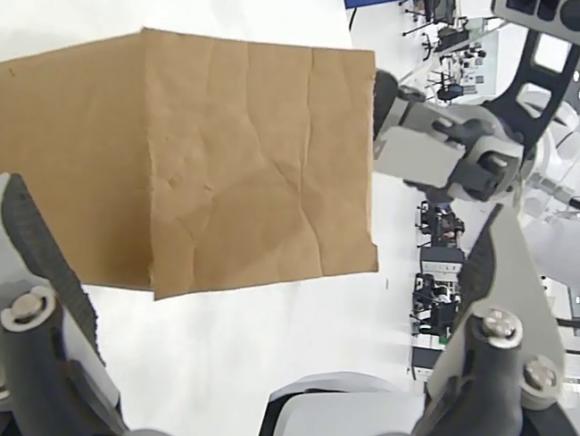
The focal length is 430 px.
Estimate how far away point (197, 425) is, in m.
0.28
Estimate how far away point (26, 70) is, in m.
0.14
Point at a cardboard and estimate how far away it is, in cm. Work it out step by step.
Position in the image: (178, 163)
Opposite edges: (178, 33), (182, 293)
Size in the image = √((182 - 178)² + (293 - 33)²) = 260 px
Actual size ≈ 7.8 cm
Distance = focal length · actual size / size in the image = 430 · 7.8 / 260 = 12.9 cm
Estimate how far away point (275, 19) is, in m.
0.40
